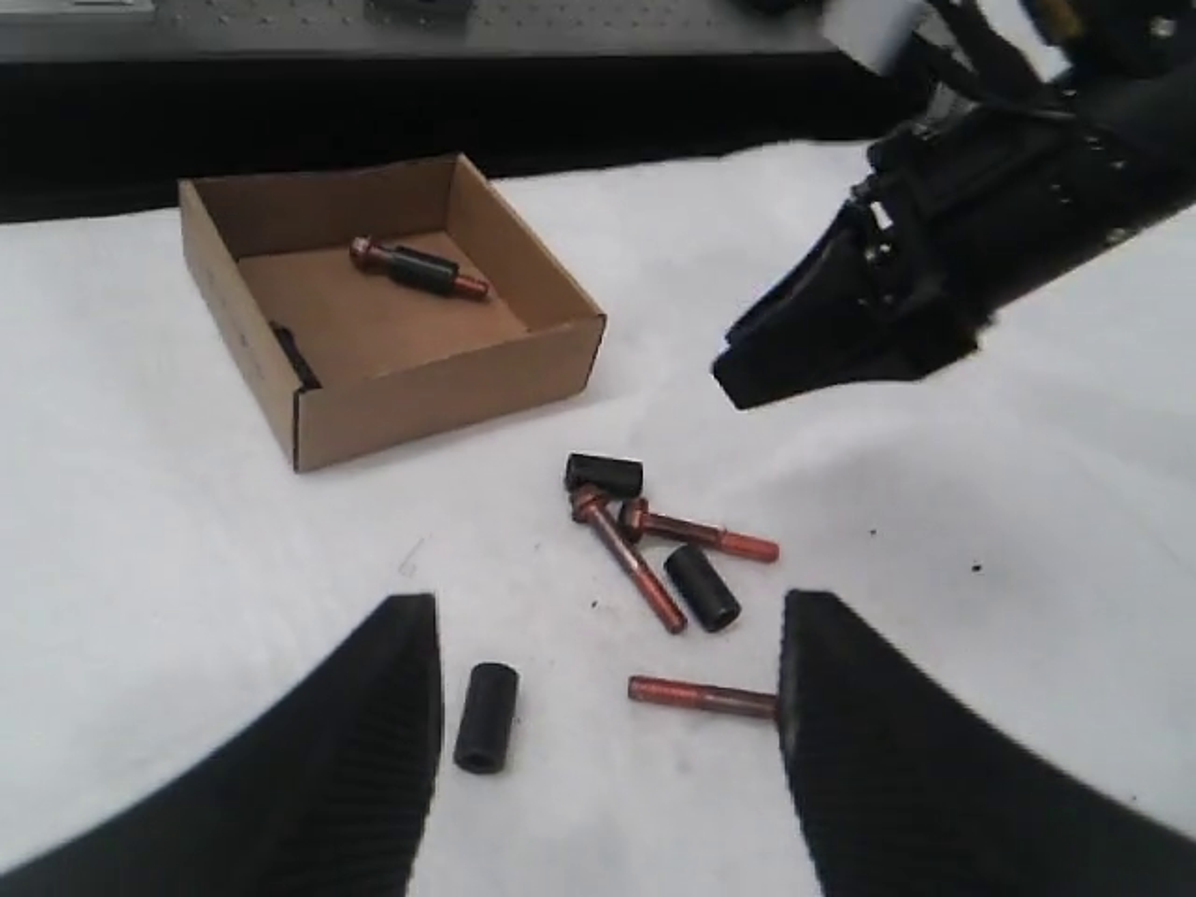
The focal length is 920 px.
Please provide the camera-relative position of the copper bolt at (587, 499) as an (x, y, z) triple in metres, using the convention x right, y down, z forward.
-0.005, 0.039, 0.395
